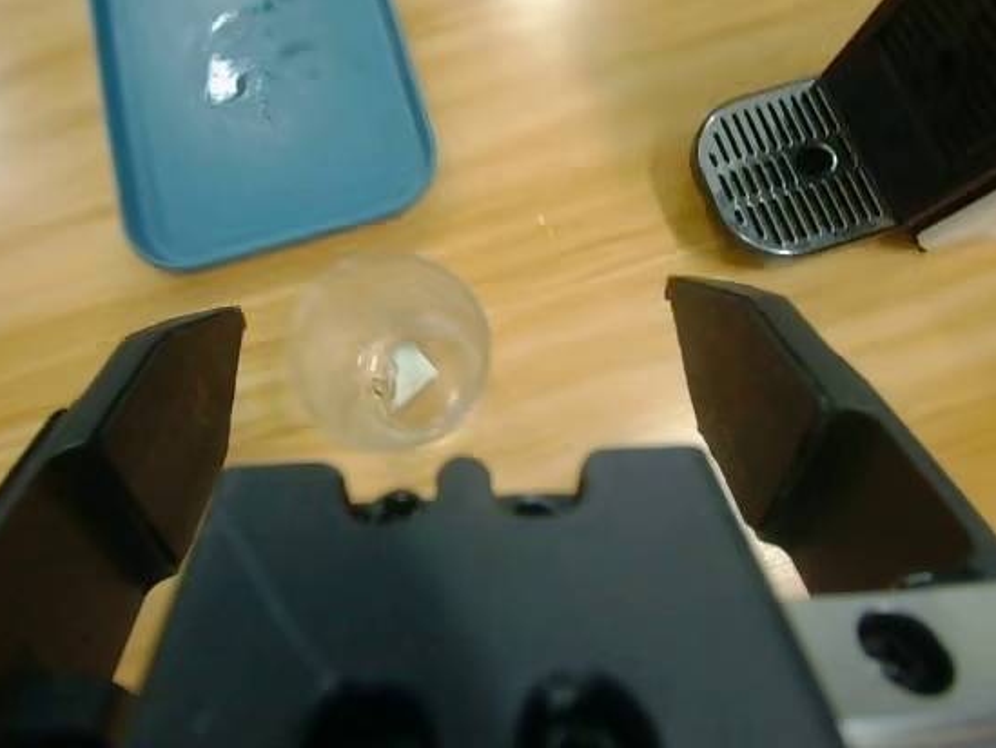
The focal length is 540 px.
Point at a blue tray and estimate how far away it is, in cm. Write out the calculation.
Position in the image: (269, 120)
Opposite edges: (106, 106), (398, 28)
Span in the image = sqrt((398 - 106)**2 + (106 - 28)**2) = 302 px
Actual span ~ 17.2 cm
Distance from the camera = focal length * actual span / span in the image = 540 * 17.2 / 302 = 30.8 cm
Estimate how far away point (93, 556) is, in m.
0.07
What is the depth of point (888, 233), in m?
0.27
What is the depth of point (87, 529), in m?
0.07
